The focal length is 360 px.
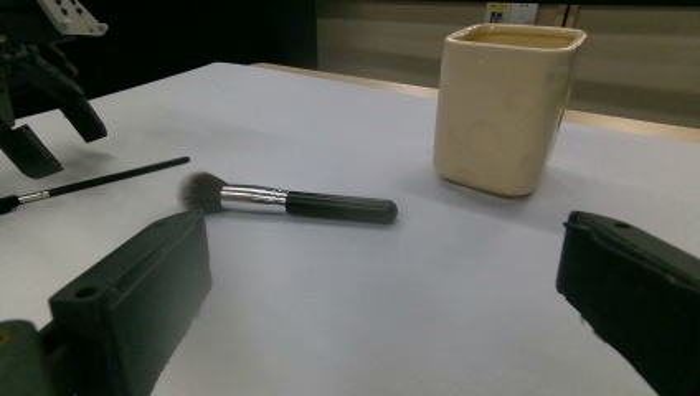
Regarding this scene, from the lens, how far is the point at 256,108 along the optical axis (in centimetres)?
46.0

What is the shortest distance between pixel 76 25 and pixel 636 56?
59.05 inches

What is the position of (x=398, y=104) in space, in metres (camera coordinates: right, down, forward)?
(0.062, -0.116, 0.450)

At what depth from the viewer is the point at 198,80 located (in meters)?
0.59

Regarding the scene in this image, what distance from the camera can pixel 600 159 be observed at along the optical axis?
31.6cm

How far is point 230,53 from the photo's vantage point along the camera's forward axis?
1127 mm

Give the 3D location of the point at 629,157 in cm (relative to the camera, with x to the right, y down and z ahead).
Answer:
(24.9, -3.5, 31.5)

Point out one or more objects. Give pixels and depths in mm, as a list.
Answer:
- cup (506, 103): 231 mm
- fluffy brush (289, 200): 259 mm
- thin brush (99, 179): 322 mm

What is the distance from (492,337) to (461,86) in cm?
16.0

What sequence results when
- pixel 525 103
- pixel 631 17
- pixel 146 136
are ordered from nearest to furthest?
1. pixel 525 103
2. pixel 146 136
3. pixel 631 17

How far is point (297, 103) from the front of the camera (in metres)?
0.47

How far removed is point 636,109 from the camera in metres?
1.24

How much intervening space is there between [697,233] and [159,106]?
567 millimetres

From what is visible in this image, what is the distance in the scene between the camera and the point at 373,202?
9.89 inches

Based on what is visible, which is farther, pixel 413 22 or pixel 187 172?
pixel 413 22

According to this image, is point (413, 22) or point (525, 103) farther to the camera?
point (413, 22)

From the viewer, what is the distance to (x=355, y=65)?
172.0 centimetres

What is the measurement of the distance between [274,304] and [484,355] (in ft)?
0.36
